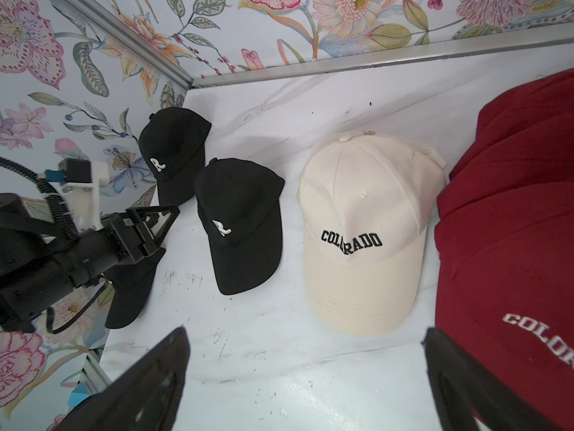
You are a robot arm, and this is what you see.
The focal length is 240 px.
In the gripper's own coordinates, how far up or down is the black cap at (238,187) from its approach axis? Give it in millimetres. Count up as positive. -65
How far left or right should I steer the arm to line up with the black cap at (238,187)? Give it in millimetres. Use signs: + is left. +115
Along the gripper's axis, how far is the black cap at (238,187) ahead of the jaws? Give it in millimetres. 310
